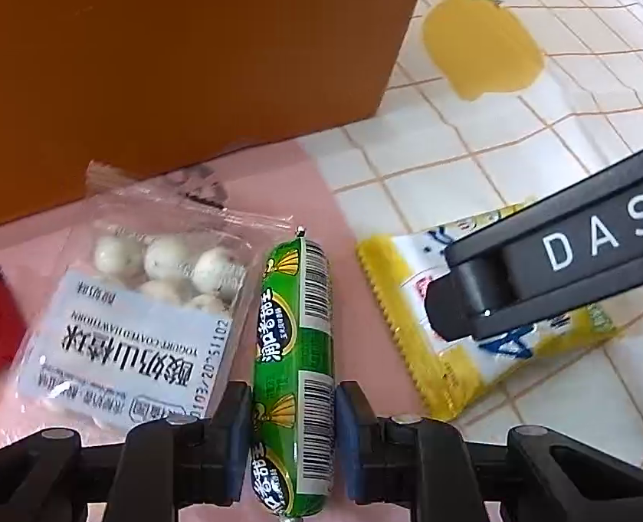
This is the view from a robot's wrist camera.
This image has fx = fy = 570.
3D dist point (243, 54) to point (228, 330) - 8.7 centimeters
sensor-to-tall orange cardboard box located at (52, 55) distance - 13.8 centimeters
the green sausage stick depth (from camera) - 14.4 centimeters
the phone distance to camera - phone not found
